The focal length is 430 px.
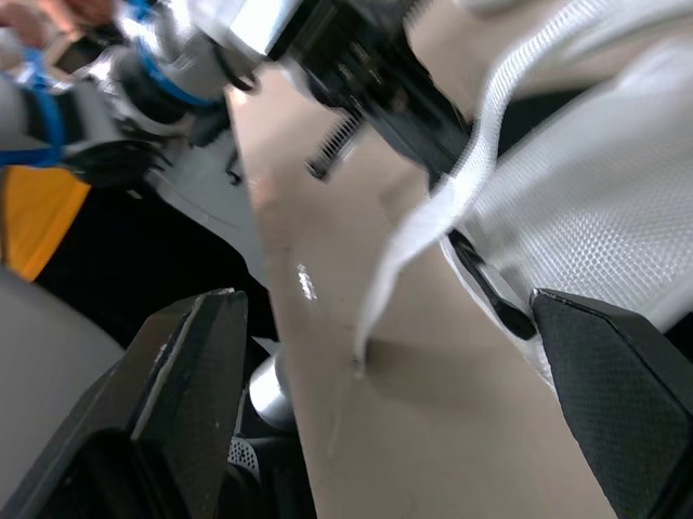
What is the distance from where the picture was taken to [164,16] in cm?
25.3

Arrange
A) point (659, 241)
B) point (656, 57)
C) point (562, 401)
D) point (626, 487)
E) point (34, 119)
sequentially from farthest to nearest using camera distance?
point (34, 119) > point (656, 57) > point (659, 241) > point (562, 401) > point (626, 487)

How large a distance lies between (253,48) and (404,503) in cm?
16.6

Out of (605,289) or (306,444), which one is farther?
(306,444)

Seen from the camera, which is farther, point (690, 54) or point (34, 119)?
point (34, 119)

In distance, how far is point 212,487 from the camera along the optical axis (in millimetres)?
70

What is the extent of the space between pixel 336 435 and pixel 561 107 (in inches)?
6.49

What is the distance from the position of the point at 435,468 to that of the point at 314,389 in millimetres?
66

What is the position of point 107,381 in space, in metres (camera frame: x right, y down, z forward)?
(-0.036, 0.018, 0.061)

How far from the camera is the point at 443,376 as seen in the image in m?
0.148

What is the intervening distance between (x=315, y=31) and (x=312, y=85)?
30 mm

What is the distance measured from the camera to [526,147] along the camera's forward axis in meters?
0.174

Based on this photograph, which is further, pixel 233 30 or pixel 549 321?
pixel 233 30

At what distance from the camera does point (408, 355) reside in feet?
0.531

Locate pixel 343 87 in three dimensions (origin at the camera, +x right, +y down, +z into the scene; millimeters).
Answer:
(-2, -74, 177)

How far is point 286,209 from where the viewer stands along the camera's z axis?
10.77 inches

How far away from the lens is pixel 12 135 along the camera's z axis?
248 mm

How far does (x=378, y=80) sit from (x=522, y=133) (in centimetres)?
6.7

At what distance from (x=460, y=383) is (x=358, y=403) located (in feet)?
0.140

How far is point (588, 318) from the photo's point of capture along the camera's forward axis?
0.257 ft

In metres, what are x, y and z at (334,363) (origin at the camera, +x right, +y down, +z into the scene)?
(-0.007, 0.045, 0.181)

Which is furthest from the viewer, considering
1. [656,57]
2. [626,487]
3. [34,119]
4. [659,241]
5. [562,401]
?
[34,119]

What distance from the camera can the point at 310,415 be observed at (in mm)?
175
